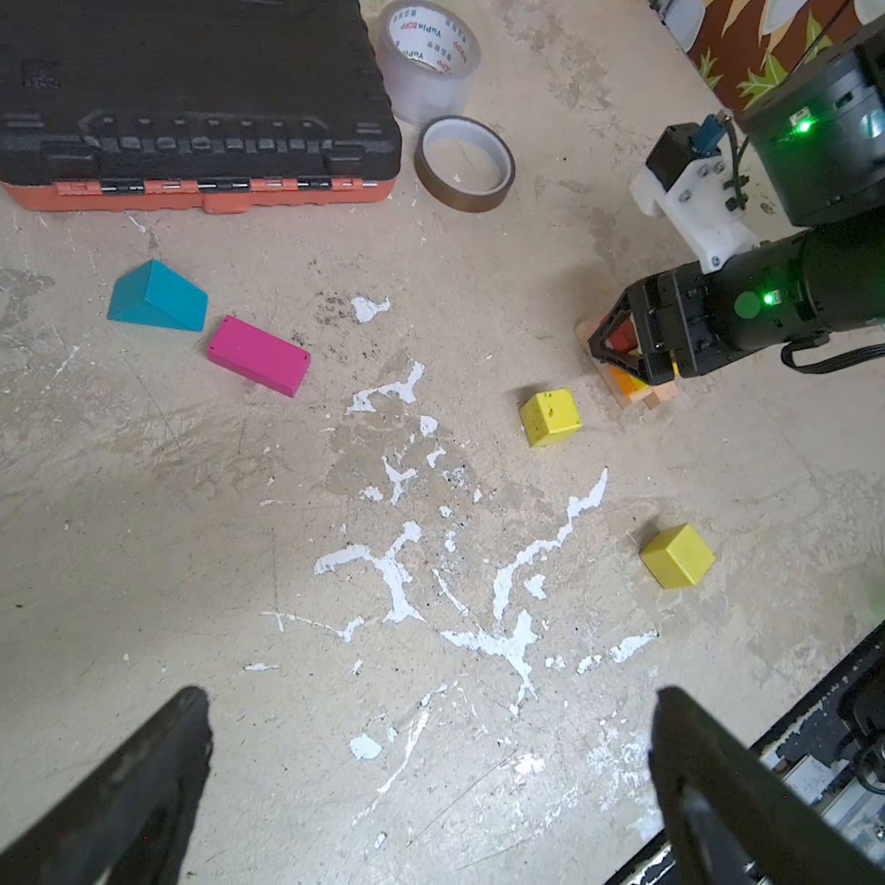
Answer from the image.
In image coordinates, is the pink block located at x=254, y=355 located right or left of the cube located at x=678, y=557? left
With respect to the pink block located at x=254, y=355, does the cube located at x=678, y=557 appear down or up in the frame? down
